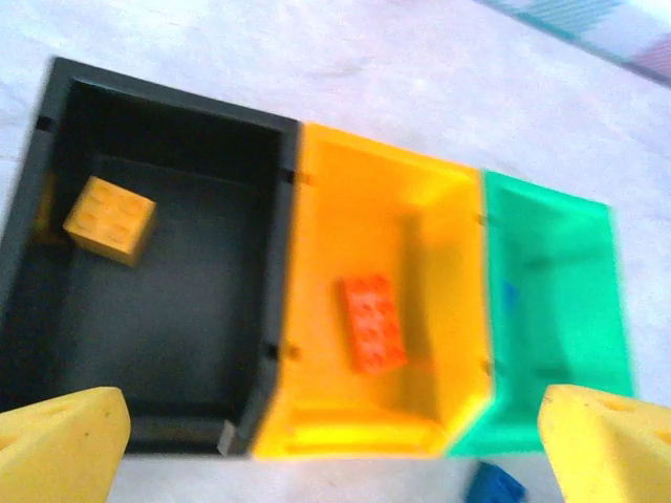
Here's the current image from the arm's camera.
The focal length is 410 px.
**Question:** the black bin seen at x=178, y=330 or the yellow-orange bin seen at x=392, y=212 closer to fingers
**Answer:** The black bin, it's closer.

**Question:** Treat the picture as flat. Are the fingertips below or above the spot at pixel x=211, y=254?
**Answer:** In the picture, the fingertips are below the spot at pixel x=211, y=254.

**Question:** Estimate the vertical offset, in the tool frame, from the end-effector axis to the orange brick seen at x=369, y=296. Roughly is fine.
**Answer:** The TCP, moving up or down in the end effector's frame to center on the orange brick seen at x=369, y=296, needs to go 0.08 metres down.

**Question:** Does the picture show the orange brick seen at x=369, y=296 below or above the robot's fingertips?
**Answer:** The orange brick seen at x=369, y=296 appears above the robot's fingertips in the picture.

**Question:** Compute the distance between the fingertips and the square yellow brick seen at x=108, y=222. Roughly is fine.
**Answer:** About 0.18 metres from the square yellow brick seen at x=108, y=222.

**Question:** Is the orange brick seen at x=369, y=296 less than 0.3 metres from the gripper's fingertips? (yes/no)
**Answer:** Yes.

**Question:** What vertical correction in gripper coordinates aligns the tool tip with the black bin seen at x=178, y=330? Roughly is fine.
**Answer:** The up/down offset of the black bin seen at x=178, y=330 from the tool axis, in the gripper's own frame, is 0.08 metres down.

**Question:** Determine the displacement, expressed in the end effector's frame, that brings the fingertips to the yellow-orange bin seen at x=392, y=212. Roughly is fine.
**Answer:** Measured from the fingertips in gripper coordinates, the yellow-orange bin seen at x=392, y=212 lies 0.05 metres to the right, 0.04 metres down and 0.22 metres forward.

